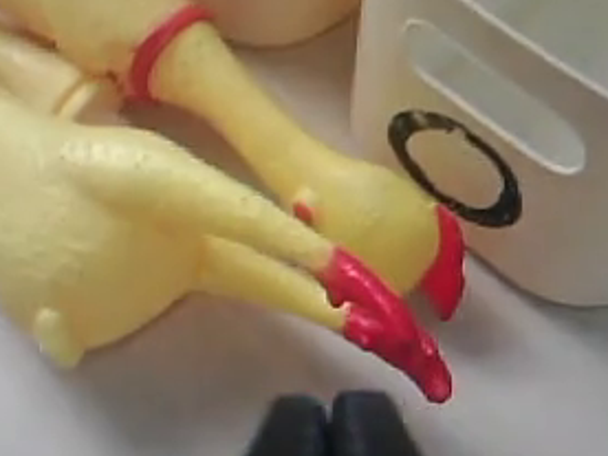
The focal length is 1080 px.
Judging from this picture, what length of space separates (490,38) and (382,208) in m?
0.09

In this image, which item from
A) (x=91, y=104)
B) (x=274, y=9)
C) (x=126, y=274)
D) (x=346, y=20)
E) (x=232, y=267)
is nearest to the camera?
(x=126, y=274)

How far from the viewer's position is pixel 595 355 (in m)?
0.45

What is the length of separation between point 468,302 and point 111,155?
0.17 m

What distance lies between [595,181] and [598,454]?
121mm

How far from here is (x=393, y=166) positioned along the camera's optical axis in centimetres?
46.1

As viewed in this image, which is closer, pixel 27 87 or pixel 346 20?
pixel 27 87

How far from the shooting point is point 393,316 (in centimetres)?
33.8

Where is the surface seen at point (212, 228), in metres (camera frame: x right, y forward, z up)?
(-0.030, 0.363, 0.000)

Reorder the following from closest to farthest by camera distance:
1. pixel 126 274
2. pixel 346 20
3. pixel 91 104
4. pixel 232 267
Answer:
pixel 126 274
pixel 232 267
pixel 91 104
pixel 346 20

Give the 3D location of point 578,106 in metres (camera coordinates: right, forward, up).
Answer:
(0.088, 0.346, 0.039)

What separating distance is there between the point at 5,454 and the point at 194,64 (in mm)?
166

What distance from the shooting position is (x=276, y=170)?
0.44 meters

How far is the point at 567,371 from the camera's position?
447 millimetres

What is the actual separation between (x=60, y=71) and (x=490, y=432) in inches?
8.96

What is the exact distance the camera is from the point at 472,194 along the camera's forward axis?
1.417 ft

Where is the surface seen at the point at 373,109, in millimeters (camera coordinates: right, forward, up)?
(29, 444, 49)

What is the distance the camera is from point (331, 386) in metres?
0.43

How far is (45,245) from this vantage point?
364 mm

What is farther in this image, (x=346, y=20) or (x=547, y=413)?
(x=346, y=20)

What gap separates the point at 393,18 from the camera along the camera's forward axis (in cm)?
39.2

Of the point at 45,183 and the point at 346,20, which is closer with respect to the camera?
the point at 45,183

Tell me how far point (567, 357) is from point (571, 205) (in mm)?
88
